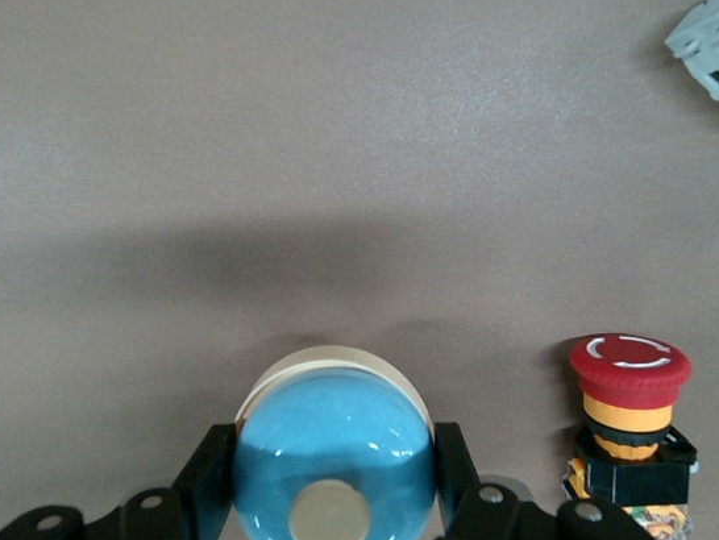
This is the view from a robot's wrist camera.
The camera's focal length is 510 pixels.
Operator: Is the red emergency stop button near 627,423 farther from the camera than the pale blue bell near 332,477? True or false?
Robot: True.
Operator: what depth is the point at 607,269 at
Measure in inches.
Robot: 7.5 in.
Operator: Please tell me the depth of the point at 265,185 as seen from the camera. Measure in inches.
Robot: 7.5 in.
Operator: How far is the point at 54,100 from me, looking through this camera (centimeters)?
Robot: 18.8 cm.
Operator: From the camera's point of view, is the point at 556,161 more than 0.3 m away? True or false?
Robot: False.
